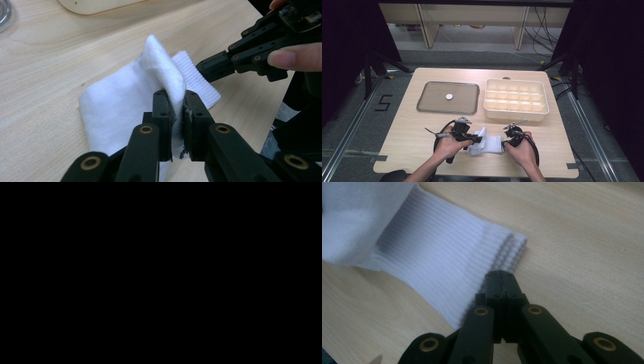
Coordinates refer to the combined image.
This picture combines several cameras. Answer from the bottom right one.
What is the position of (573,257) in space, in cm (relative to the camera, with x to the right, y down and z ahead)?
(6.1, -1.0, 11.0)

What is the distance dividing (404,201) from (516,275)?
9.9 centimetres

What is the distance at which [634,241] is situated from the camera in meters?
0.104

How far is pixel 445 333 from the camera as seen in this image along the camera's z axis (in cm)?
12.1

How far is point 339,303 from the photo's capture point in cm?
14.9

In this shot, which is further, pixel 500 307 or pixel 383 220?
pixel 383 220

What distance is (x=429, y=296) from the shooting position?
106mm

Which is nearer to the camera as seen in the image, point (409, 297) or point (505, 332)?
point (505, 332)

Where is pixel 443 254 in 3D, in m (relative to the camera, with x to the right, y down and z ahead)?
(-0.025, -0.012, 0.106)

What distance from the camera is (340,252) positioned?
0.345ft

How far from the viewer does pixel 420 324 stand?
12.8 centimetres

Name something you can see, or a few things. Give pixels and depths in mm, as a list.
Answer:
- ribbed cuff (447, 269): 102 mm

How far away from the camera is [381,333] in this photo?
0.443 ft

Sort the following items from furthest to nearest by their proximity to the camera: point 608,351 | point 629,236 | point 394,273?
point 394,273 > point 629,236 > point 608,351

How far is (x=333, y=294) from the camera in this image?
151 mm

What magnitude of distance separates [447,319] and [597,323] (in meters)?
0.092

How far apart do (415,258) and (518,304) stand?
3.05 inches

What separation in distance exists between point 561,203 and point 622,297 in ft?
0.239
